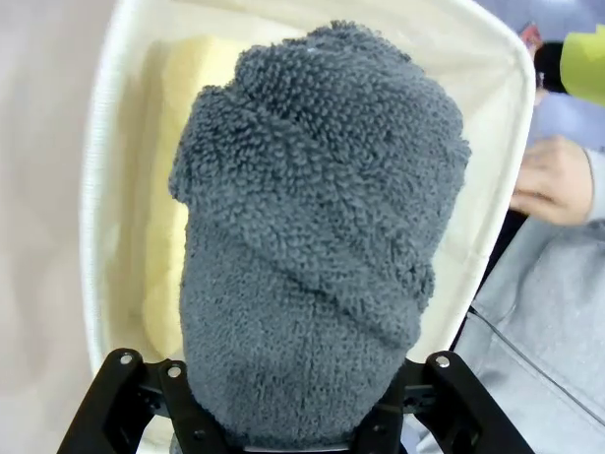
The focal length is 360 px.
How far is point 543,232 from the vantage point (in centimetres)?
39.9

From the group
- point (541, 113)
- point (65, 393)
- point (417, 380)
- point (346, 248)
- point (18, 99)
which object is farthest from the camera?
point (541, 113)

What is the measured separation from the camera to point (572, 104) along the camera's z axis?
5.348ft

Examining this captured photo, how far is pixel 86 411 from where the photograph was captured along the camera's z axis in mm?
75

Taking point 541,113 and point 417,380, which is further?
point 541,113

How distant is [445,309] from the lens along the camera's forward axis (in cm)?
23.4

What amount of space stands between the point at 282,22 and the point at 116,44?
168 mm

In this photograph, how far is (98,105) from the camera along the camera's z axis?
0.349 feet

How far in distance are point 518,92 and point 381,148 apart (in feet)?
0.574

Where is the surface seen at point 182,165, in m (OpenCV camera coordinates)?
(-0.027, -0.014, 0.078)

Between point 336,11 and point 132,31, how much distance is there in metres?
0.146

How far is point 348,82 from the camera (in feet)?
0.232

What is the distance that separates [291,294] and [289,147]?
0.031 metres

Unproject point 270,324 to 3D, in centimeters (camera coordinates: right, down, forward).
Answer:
(-0.7, 2.2, 7.7)

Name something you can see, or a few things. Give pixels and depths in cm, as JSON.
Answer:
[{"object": "pale yellow towel", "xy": [171, 257], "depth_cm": 19.9}, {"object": "dark grey towel", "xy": [318, 236], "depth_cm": 7.4}]

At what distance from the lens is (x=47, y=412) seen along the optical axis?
274 millimetres

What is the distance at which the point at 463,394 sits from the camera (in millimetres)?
88

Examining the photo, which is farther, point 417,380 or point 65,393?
point 65,393
